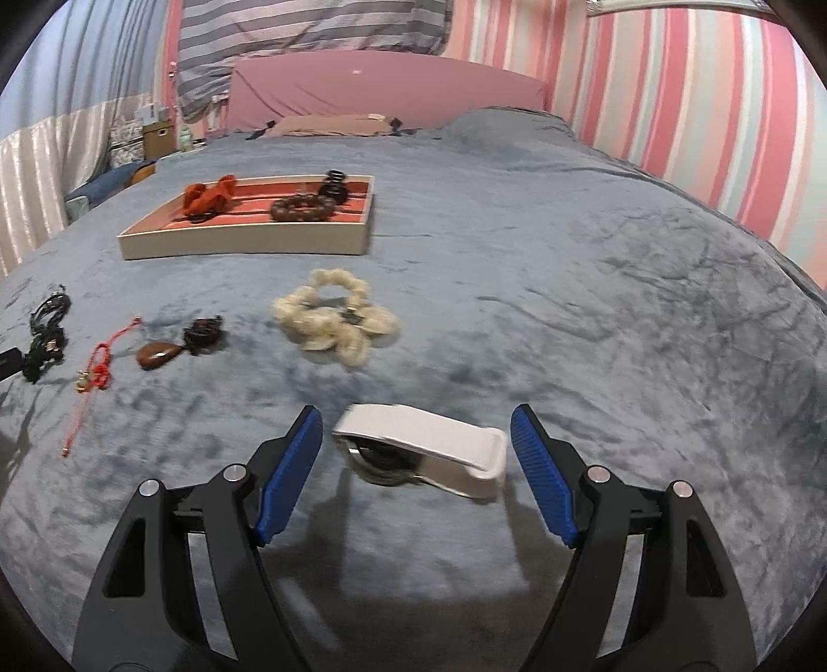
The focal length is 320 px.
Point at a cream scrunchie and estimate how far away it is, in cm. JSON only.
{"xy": [325, 327], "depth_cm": 19.5}
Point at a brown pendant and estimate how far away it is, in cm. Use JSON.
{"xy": [156, 353], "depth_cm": 17.0}
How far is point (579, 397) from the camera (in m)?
0.198
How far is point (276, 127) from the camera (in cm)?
137.9
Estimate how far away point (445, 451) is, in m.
0.132
